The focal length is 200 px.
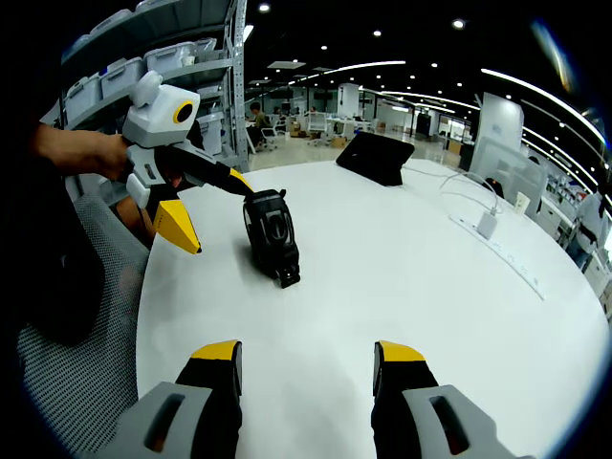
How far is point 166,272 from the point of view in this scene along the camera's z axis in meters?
0.24

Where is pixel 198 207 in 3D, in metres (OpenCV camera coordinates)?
(-0.243, -0.080, 0.397)

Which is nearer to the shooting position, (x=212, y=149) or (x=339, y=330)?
(x=339, y=330)

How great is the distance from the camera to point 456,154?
148.92 inches

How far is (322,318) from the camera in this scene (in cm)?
19.3

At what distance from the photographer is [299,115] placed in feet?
14.38

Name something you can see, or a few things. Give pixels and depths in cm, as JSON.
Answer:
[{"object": "tape measure", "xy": [270, 230], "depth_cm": 21.1}]

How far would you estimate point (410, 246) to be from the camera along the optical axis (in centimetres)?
28.8

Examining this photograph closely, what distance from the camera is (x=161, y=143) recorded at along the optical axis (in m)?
0.15

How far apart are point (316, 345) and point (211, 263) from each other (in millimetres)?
177

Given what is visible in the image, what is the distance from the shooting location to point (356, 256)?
0.27 meters

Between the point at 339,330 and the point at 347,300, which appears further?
the point at 347,300

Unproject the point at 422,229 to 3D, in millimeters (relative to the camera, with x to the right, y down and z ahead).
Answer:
(209, -26, 330)

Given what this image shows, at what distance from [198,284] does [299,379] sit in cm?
16.6

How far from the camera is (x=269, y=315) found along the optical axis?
0.20m

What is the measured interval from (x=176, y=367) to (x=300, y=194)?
382 millimetres

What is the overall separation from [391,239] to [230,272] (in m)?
0.24

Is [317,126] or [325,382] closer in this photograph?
[325,382]
